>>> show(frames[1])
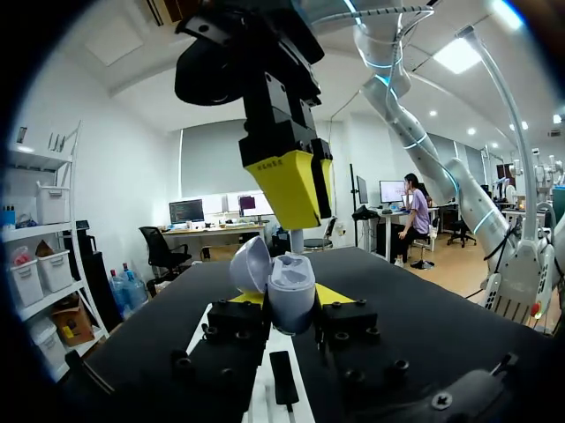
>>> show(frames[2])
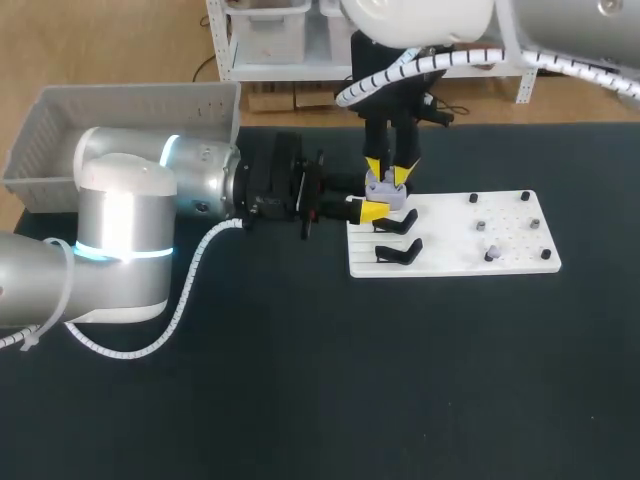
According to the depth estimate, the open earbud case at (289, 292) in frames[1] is 0.08 m from the camera.
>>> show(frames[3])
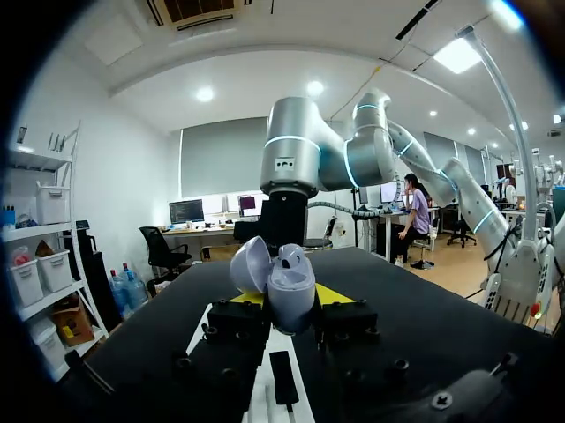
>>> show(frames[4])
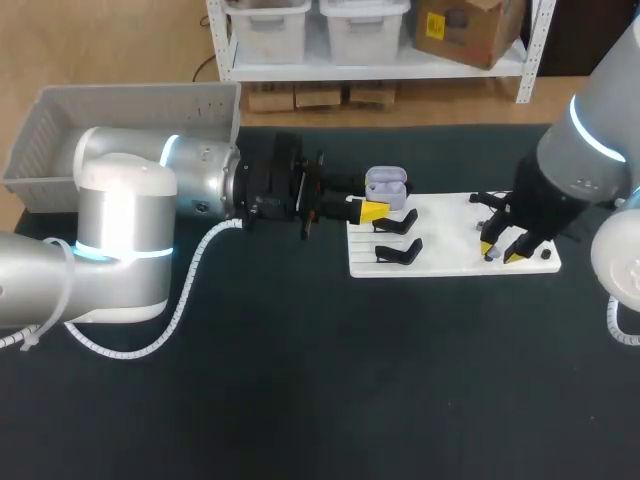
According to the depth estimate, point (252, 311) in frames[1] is 0.07 m from the camera.
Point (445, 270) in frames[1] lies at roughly 1.57 m from the camera.
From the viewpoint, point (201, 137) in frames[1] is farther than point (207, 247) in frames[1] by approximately 1.43 m.
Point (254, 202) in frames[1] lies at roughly 2.56 m from the camera.
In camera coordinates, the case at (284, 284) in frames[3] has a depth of 0.09 m.
